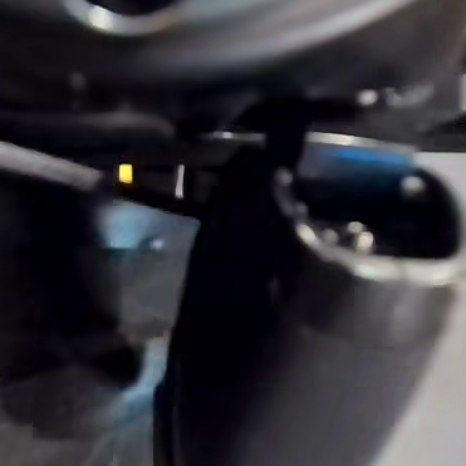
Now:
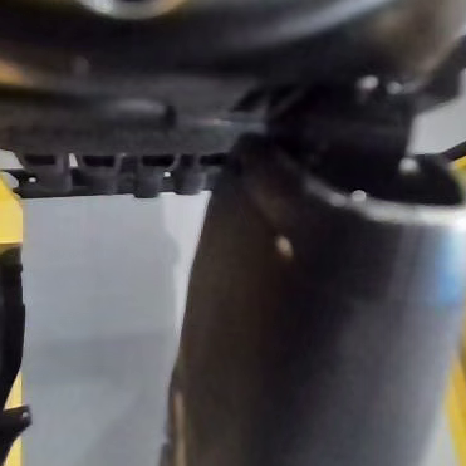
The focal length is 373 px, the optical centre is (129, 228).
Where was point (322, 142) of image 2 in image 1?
moved
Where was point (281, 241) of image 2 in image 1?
on the gripper
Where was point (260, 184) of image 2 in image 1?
on the gripper
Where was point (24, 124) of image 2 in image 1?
on the gripper
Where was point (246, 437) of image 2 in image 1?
on the gripper
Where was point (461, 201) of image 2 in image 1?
on the gripper
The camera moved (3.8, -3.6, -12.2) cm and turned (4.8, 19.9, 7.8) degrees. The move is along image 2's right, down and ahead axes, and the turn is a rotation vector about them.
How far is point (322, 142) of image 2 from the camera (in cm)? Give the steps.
Same point in image 1: it moved, so can't triangulate
Depth ~ 4.4 cm
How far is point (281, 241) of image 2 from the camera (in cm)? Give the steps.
Same point in image 1: it moves with the camera, so can't triangulate
Depth ~ 4.7 cm
